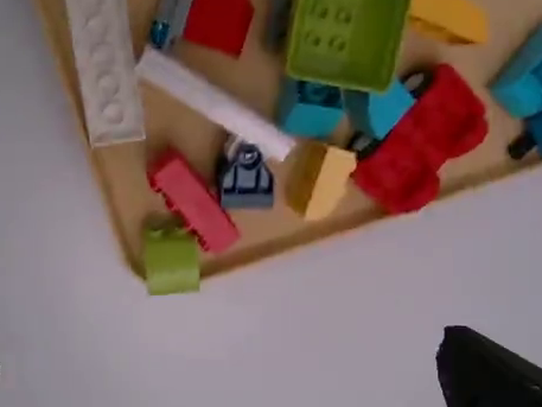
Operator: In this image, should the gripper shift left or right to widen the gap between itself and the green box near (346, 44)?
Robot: left
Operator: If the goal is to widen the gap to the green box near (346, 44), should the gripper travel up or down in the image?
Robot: down
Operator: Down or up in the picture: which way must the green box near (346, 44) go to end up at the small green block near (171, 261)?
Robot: down
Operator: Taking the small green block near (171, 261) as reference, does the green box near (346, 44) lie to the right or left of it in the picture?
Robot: right
